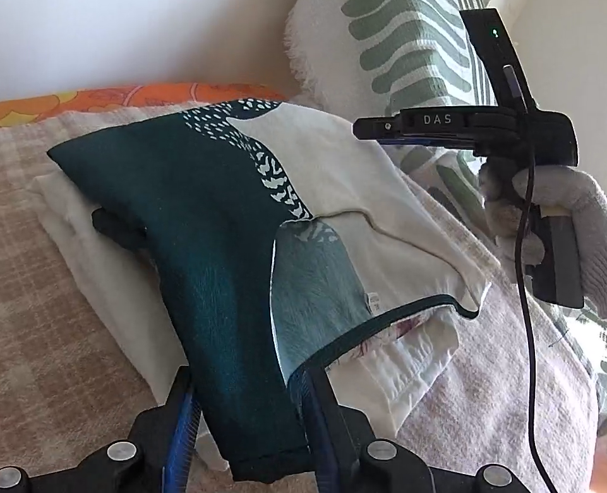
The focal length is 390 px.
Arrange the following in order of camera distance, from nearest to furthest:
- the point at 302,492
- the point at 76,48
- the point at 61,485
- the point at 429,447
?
the point at 61,485, the point at 302,492, the point at 429,447, the point at 76,48

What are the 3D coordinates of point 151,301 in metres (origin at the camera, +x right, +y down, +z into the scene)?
(-0.065, 0.023, 0.158)

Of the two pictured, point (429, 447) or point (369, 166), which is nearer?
point (429, 447)

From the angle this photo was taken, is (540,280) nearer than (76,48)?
Yes

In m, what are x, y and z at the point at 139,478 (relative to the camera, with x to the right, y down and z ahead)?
(-0.033, 0.048, 0.065)

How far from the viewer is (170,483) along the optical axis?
0.066 m

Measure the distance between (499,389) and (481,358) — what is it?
0.028m

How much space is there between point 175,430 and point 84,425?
8.6cm

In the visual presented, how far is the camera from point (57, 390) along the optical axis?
137 mm

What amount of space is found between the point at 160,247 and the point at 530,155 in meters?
0.223

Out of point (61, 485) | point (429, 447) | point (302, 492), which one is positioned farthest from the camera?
point (429, 447)

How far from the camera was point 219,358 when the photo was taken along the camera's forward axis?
11.8 cm

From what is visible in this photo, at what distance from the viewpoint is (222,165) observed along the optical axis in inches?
7.40

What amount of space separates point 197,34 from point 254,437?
57.7 centimetres

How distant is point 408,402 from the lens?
19.1cm

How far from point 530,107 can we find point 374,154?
12.2 cm

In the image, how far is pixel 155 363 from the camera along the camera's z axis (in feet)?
0.473

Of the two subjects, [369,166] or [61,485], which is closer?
[61,485]

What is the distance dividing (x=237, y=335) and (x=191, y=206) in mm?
64

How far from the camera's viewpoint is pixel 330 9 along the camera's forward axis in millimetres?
525

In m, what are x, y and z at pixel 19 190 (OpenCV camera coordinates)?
(-0.177, -0.040, 0.198)

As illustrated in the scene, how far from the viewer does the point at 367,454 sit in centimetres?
7.3

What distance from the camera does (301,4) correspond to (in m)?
0.541
